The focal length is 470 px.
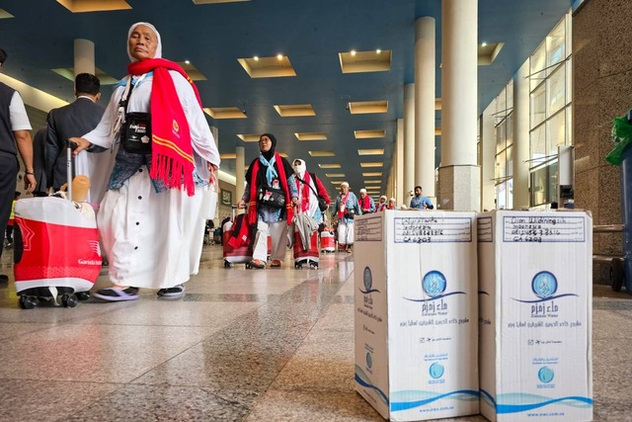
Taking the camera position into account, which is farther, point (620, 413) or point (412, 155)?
point (412, 155)

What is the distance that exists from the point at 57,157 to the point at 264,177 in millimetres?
3020

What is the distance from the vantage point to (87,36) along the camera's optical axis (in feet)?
48.1

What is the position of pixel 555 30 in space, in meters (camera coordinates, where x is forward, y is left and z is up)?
(16.22, -8.23, 6.21)

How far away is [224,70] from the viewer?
18.0 meters

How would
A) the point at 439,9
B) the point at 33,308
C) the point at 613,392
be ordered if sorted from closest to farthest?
the point at 613,392 → the point at 33,308 → the point at 439,9

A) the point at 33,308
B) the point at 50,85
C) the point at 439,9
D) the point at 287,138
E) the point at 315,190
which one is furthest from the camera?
the point at 287,138

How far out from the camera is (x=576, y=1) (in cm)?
1310

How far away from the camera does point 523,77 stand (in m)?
19.0

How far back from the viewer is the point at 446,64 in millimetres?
9969

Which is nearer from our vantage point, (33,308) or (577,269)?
(577,269)

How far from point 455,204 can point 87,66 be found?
482 inches

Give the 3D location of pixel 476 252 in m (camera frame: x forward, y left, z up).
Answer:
(1.40, -0.47, -0.12)

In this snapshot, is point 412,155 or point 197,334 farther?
point 412,155

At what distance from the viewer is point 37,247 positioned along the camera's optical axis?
329cm

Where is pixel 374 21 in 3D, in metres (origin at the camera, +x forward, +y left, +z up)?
(14.07, -1.75, 5.65)

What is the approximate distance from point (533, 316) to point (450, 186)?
8635mm

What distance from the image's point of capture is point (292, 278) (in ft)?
19.1

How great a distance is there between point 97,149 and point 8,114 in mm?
1129

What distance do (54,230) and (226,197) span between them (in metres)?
45.3

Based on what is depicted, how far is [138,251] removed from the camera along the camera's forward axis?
12.4 feet

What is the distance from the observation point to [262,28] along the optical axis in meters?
14.5

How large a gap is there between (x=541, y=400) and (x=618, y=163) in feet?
13.8
